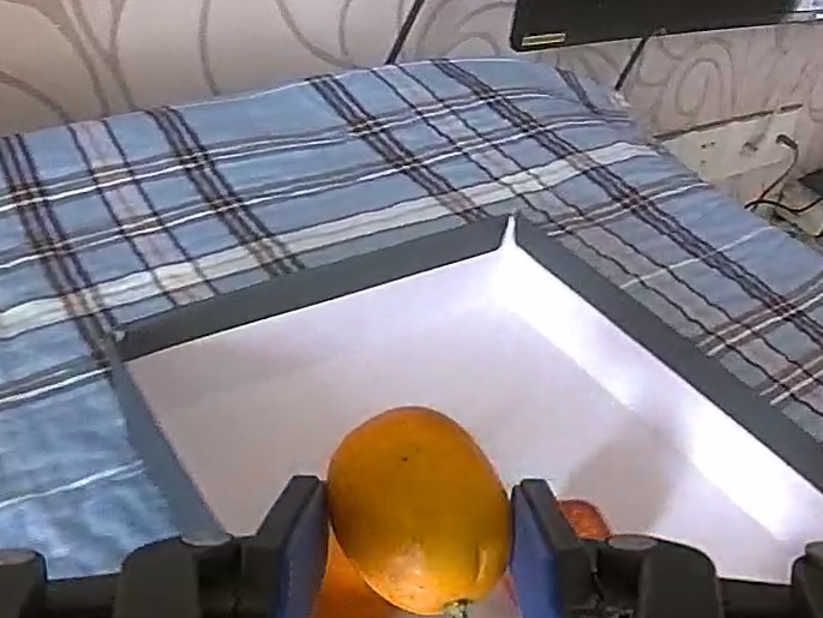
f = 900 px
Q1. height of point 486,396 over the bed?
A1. 0.0 centimeters

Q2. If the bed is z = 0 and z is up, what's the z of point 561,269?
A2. 2.9 centimeters

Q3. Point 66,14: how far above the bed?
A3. 3.0 centimeters

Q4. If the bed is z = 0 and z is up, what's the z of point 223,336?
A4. 2.3 centimeters

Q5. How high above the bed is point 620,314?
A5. 2.9 centimeters

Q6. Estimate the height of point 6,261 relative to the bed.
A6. 0.0 centimeters

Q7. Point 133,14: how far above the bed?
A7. 2.1 centimeters

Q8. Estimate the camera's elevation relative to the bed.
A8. 22.1 centimeters

